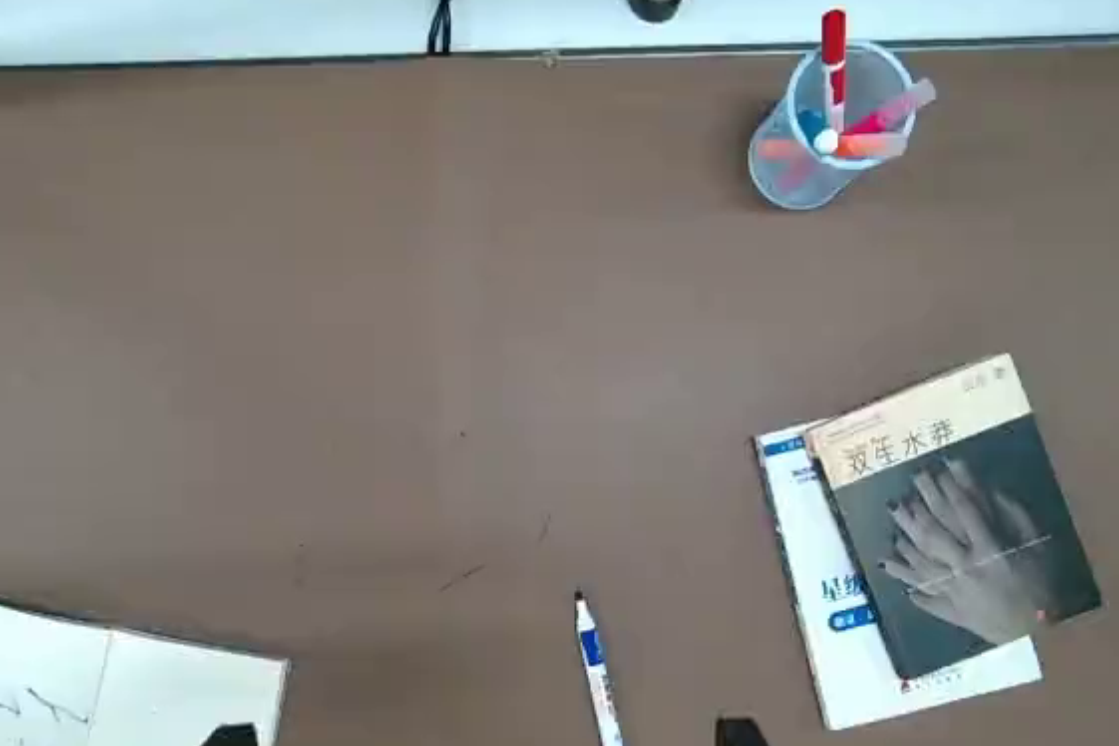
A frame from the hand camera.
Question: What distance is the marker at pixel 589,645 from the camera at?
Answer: 60.0 centimeters

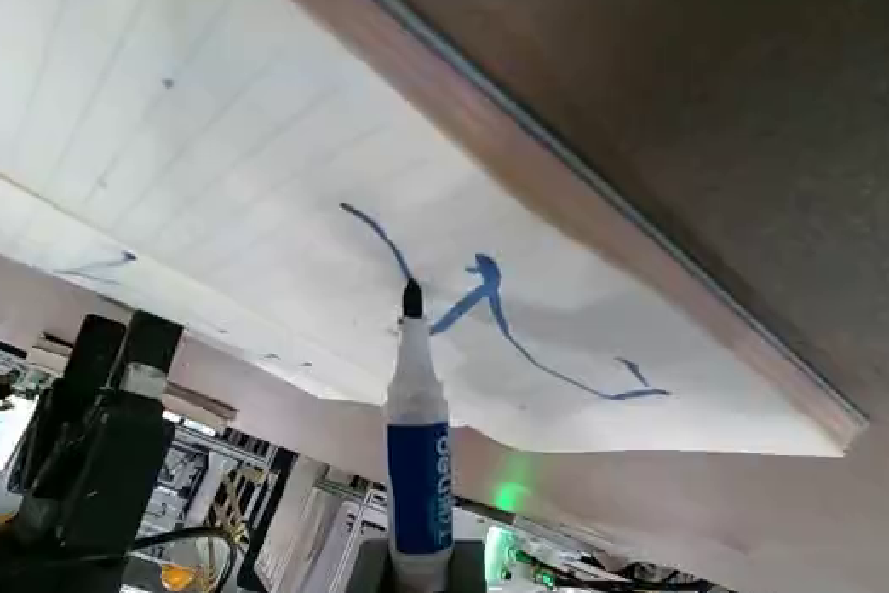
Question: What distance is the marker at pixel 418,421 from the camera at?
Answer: 13.3 centimeters

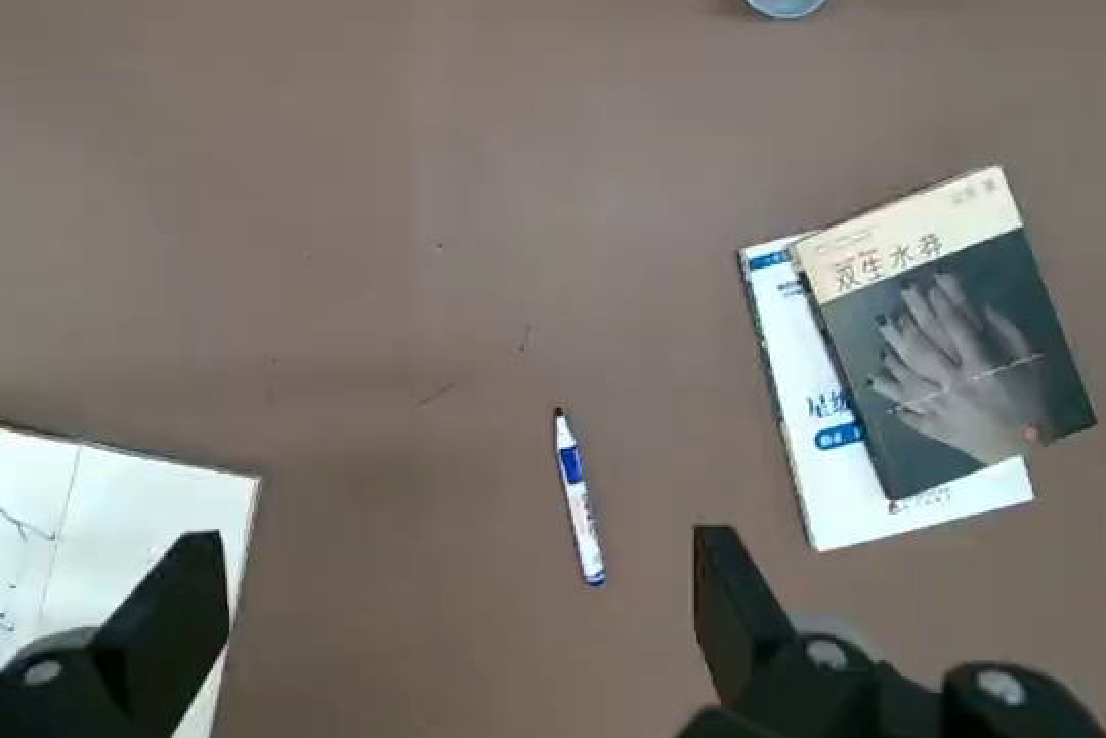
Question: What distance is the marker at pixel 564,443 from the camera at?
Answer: 60.2 centimeters

